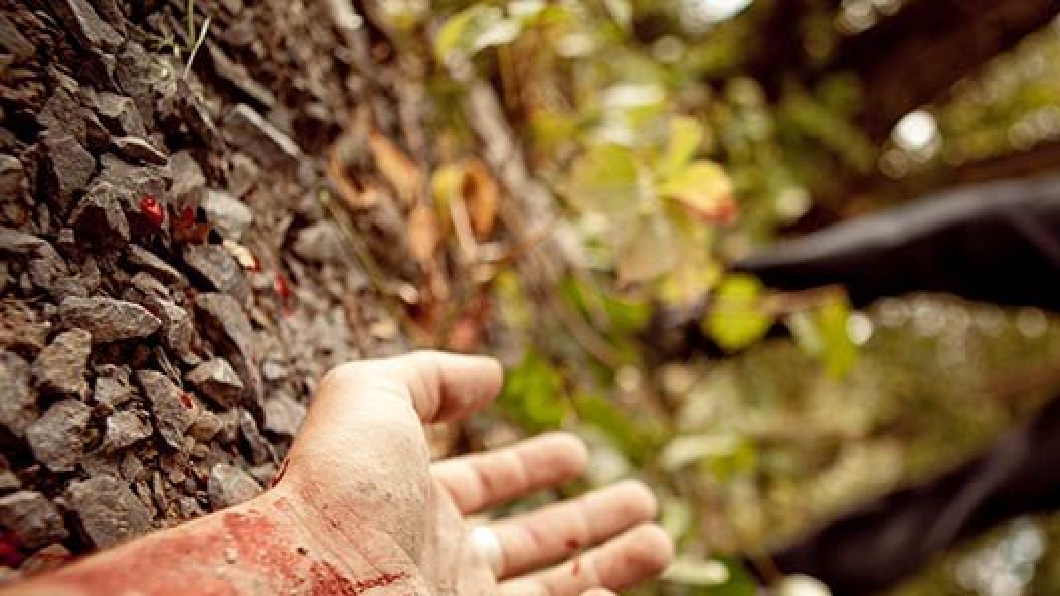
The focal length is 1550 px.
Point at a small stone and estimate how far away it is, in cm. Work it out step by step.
Position in the image: (232, 337)
Edge pixels: (210, 294), (260, 399)
Apparent span = sqrt((260 - 210)^2 + (399 - 294)^2) = 116 px
Real span ≈ 3.3 cm
Distance from the camera = focal length * real span / apparent span = 1550 * 3.3 / 116 = 44.1 cm
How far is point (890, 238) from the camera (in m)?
0.768
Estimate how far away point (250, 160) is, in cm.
49.1
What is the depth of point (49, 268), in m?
0.389
